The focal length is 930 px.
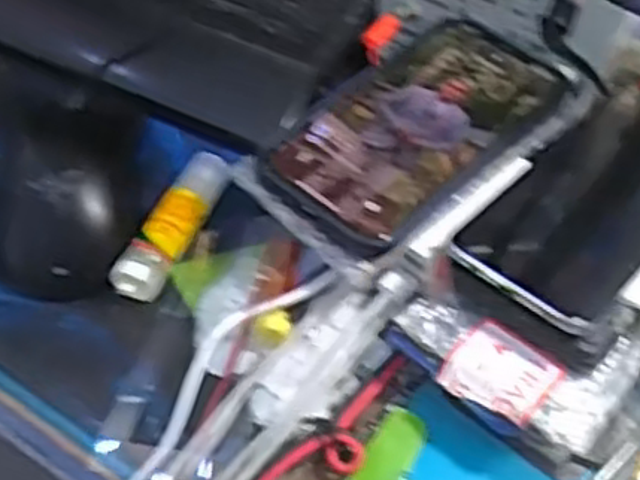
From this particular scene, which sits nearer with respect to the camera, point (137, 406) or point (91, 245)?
point (137, 406)

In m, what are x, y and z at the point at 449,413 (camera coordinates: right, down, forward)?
(0.057, 0.077, 0.411)

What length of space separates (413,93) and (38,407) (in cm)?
22.9

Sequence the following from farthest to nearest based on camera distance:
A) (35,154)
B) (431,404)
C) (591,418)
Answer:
(35,154), (431,404), (591,418)

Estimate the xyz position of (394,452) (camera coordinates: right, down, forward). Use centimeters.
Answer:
(3.1, 8.9, 39.0)

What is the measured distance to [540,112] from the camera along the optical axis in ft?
1.52

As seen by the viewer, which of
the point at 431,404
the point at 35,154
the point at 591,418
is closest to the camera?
the point at 591,418

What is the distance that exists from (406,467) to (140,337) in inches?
5.28

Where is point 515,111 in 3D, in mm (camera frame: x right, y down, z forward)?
(95, -63, 454)

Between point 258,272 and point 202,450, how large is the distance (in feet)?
0.32

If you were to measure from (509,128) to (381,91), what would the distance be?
66 millimetres

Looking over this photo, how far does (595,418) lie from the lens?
1.224 ft

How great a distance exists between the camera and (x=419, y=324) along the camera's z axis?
0.40 m

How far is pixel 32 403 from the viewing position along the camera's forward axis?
1.343 feet

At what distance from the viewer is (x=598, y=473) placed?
38.9cm

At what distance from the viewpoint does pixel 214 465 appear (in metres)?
0.38

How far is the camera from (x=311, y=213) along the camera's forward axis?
16.40 inches

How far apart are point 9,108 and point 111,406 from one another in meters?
0.18

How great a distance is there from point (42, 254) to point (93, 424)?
9.0 cm

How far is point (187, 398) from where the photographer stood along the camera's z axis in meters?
0.40

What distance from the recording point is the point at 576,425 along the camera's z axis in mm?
370

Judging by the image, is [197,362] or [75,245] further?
[75,245]
